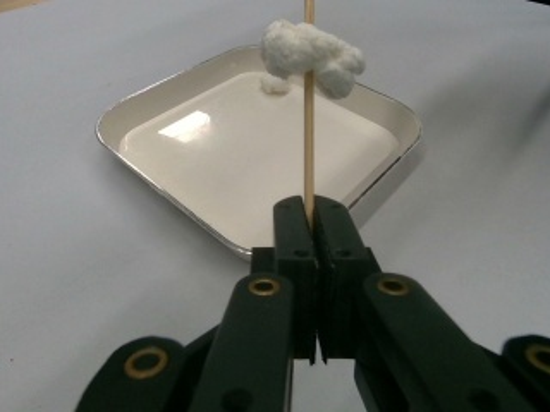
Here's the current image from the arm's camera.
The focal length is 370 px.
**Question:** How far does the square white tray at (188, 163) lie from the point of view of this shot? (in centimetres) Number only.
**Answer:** 21.4

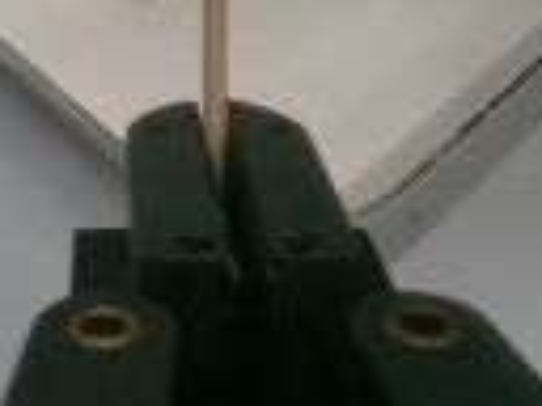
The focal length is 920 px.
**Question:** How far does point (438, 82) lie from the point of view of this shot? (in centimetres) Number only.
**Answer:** 21.9

